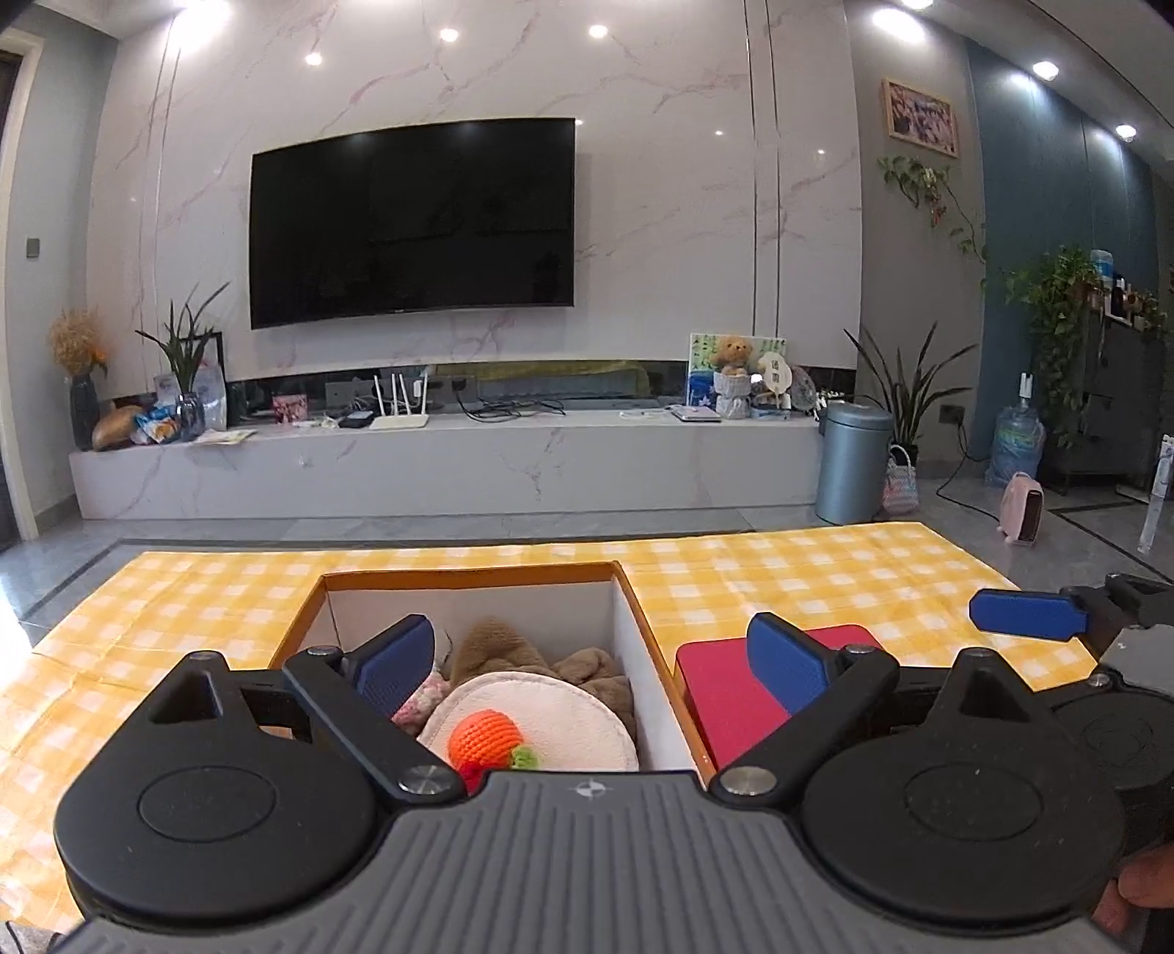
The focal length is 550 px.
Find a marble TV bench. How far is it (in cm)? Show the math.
Position in the image: (440, 461)
Edge pixels: (445, 414), (447, 515)
Size in the image = √((447 - 445)² + (515 - 414)²) = 101 px
True size ≈ 34.7 cm
Depth = focal length × true size / size in the image = 550 × 34.7 / 101 = 189.0 cm
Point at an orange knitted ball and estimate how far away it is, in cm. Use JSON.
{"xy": [486, 737], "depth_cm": 24.9}
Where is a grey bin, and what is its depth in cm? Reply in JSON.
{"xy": [852, 461], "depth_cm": 171.0}
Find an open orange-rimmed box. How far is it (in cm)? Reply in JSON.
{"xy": [470, 576], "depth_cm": 36.7}
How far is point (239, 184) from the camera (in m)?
1.602
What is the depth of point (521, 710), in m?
0.304
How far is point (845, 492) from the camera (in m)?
1.751
